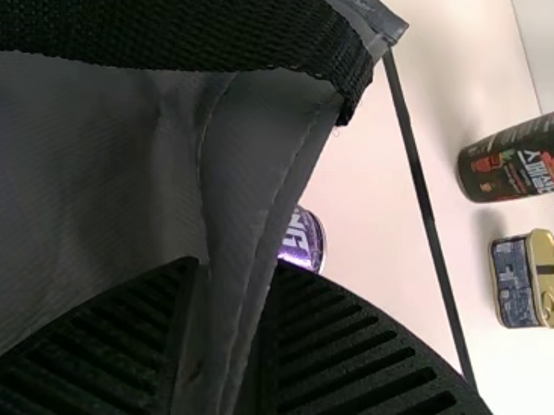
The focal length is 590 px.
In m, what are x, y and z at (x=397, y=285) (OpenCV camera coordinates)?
(0.103, 0.067, 0.503)

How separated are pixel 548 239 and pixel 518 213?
75mm

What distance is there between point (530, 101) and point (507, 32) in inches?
3.63

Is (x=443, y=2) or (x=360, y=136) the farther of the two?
(x=443, y=2)

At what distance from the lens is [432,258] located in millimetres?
544

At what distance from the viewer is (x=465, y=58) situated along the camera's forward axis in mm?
663

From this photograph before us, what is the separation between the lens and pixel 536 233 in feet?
1.917

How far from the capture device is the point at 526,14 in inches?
30.10

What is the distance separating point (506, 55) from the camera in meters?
0.731

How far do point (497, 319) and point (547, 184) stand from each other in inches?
5.75

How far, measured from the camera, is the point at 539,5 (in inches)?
29.63

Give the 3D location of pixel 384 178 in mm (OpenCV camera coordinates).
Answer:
(95, -25, 523)

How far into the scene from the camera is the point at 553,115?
533 millimetres

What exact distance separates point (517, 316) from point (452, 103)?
22.7 cm

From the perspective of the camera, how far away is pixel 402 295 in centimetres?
50.4

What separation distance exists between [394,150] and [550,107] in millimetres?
327

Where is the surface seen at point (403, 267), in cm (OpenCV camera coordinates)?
(11.0, 5.3, 51.3)

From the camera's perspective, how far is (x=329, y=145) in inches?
19.22

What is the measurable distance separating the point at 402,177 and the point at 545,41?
358mm
